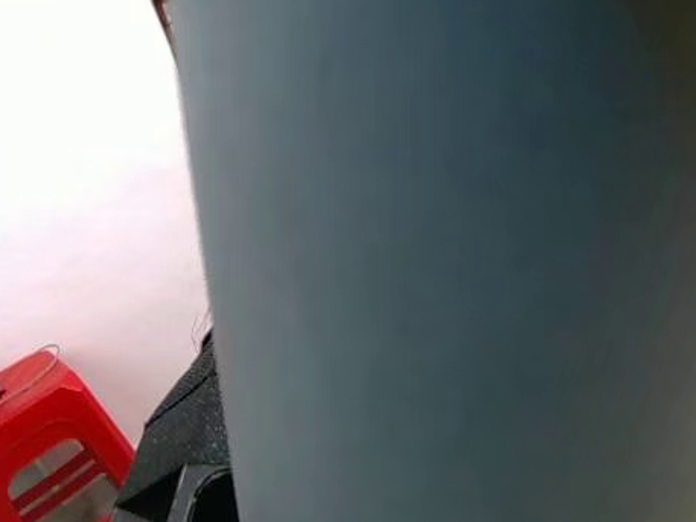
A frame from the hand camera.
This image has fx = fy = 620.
Operator: What depth would a depth sensor at the camera report for point (277, 448) in millimeters?
Robot: 62 mm.
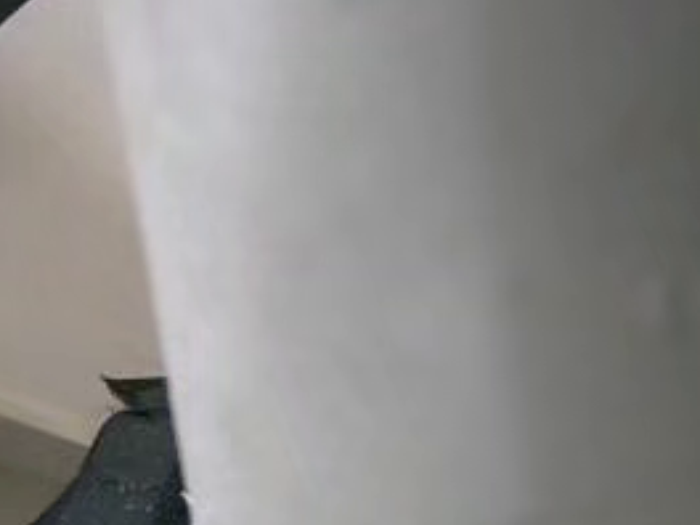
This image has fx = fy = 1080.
Operator: What depth would a depth sensor at the camera report for point (200, 110) in millimeters?
Robot: 65 mm.
